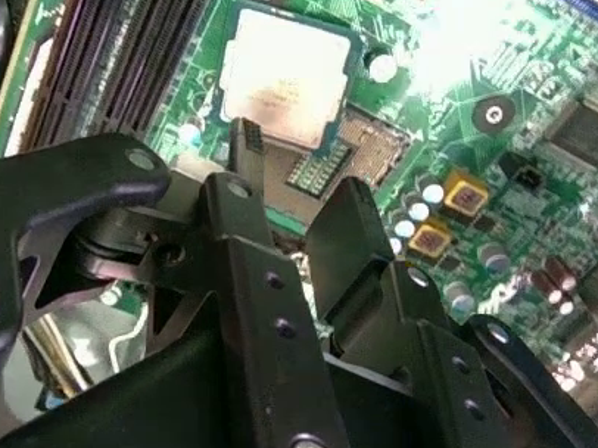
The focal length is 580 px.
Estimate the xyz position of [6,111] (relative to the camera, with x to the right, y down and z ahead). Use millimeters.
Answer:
(-70, -27, 134)

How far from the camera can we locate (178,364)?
7.4cm

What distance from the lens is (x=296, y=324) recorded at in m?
0.083

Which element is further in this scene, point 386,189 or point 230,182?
point 386,189

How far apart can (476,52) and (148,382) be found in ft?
0.442

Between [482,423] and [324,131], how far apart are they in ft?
0.321

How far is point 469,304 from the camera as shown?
20.8cm

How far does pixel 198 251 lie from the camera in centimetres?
10.2

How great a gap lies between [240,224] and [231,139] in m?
0.044

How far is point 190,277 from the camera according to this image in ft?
0.330

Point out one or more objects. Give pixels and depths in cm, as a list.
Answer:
- cpu [290, 87]: 16.0 cm

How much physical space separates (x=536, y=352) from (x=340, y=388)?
16.6cm

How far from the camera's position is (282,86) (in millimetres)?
160

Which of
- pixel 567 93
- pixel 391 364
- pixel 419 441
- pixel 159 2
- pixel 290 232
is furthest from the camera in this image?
pixel 290 232

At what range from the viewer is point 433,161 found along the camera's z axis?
0.183 metres

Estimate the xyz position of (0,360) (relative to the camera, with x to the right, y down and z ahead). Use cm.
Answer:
(-3.4, 1.5, 6.3)

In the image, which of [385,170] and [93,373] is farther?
[93,373]

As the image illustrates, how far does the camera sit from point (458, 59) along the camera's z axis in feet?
0.544
